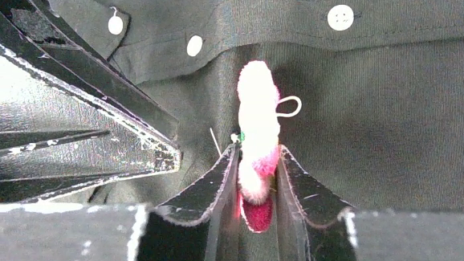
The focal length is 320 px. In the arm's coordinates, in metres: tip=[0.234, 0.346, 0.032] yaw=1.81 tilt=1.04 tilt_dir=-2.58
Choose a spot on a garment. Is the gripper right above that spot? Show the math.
Garment: pixel (404, 125)
Where the gripper would land: (273, 150)
Offset right in the image ≈ 0.063 m
Offset up in the image ≈ 0.011 m
Image right, in the arm's axes = (cos(yaw), sin(yaw)) = (cos(1.81), sin(1.81)) = (-0.237, 0.972)
Image up, in the arm's axes = (-sin(yaw), cos(yaw)) = (-0.972, -0.237)
Move = offset right × image right + offset up × image up = 0.063 × (-0.237, 0.972) + 0.011 × (-0.972, -0.237) = (-0.026, 0.059) m
Goal = tip + move = (0.234, 0.346) + (-0.026, 0.059) = (0.208, 0.405) m
Length of the move = √((-0.026)² + 0.059²) = 0.064 m
Lined up (within 0.02 m)? 0.064 ≥ 0.02, so no
